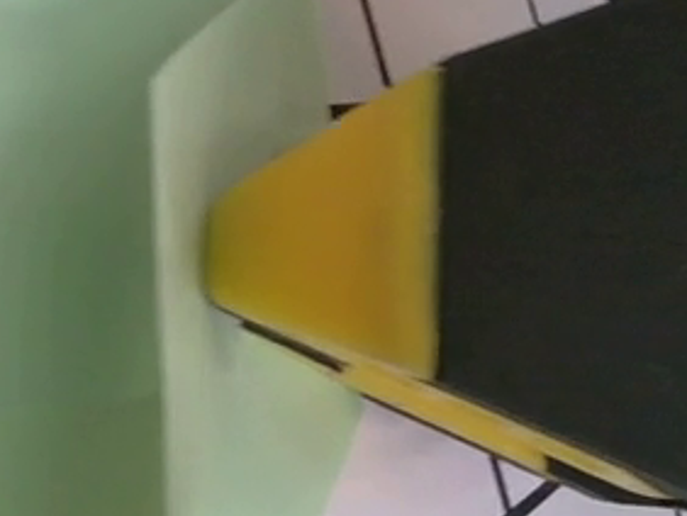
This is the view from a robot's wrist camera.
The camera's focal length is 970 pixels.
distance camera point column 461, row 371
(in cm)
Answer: About 10.4 centimetres
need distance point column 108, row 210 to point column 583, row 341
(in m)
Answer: About 0.084 metres
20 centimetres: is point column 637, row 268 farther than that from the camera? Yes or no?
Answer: No
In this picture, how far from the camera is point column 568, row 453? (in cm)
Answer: About 11.2 centimetres
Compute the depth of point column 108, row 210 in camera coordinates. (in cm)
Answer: About 15.3 centimetres
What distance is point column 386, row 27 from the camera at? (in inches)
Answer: About 9.3 inches
